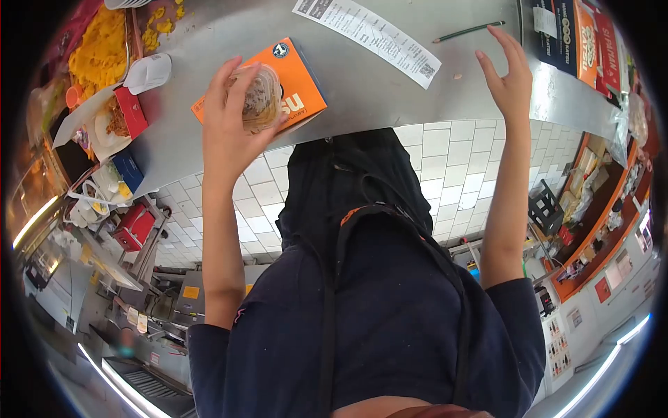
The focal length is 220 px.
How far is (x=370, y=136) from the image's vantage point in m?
0.525

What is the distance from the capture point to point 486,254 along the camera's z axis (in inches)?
10.84

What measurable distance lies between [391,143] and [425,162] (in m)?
0.993

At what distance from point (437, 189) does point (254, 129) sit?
1.574 meters

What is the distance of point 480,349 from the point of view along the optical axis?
13.5 cm

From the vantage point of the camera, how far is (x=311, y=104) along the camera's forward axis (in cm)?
25.5

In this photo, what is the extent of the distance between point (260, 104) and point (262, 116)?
1.5 cm

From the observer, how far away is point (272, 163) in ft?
4.433

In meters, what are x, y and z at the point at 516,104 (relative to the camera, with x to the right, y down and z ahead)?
(0.234, -0.132, 0.186)

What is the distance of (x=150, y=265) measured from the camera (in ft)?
5.140

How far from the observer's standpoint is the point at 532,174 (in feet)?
5.048

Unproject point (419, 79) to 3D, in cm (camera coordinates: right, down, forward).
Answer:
(12.7, -19.8, 28.2)

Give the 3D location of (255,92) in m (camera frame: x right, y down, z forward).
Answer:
(-0.093, -0.123, 0.201)

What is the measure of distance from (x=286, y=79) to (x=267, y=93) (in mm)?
48

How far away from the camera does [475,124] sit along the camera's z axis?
1178 millimetres

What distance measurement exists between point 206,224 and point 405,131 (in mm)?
1256

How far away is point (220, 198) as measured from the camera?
0.242 meters
